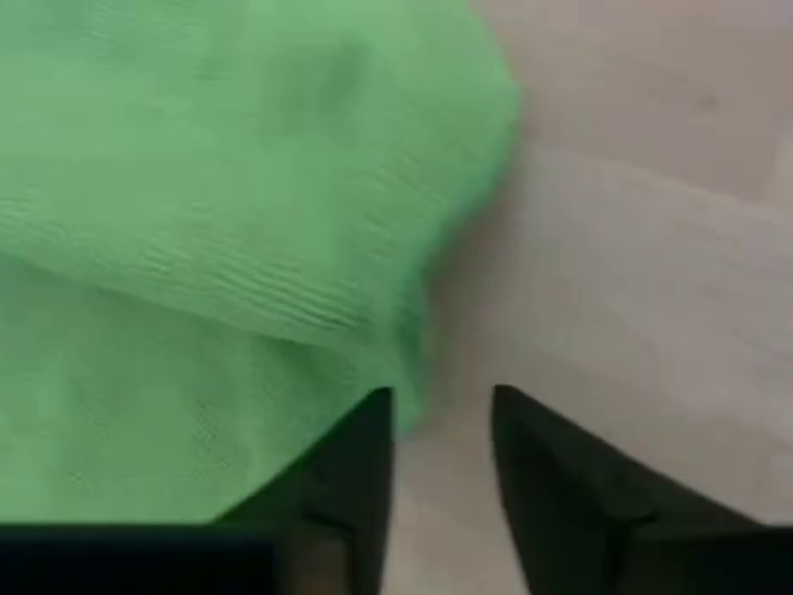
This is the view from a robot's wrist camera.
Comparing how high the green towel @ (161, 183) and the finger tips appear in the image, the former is higher.
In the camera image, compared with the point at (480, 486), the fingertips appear higher.
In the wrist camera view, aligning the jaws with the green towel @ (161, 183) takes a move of 7.4 centimetres to the left and 3.4 centimetres up.
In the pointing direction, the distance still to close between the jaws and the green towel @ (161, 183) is 6.5 centimetres.
